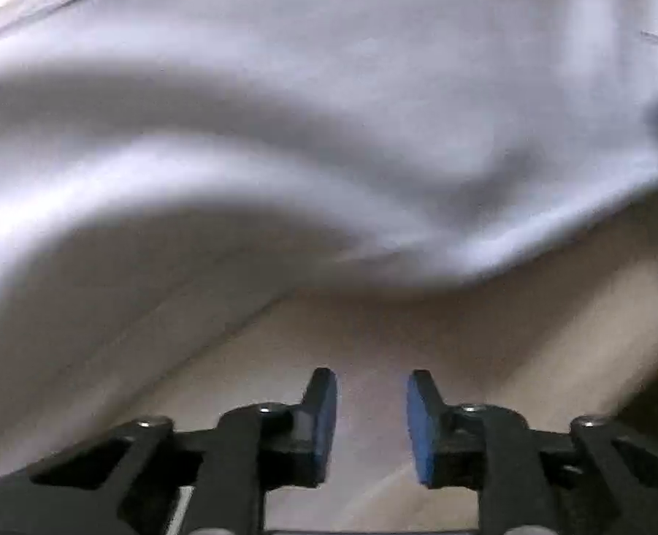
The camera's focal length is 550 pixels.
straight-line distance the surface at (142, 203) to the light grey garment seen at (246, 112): 53 mm
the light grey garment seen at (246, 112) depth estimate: 201 mm
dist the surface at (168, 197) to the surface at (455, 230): 109 mm
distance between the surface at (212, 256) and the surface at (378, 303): 63 mm
